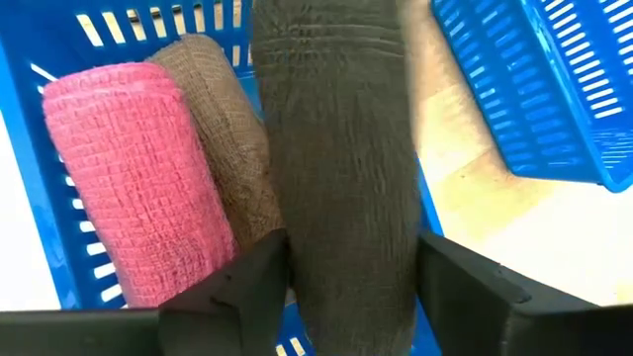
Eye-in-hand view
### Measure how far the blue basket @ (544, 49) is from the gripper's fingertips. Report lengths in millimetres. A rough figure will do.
Approx. 124 mm.

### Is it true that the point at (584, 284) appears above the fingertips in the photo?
No.

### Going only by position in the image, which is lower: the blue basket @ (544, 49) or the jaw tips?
The jaw tips.

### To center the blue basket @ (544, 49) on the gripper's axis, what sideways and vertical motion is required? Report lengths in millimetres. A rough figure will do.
Right: 91 mm and up: 62 mm.

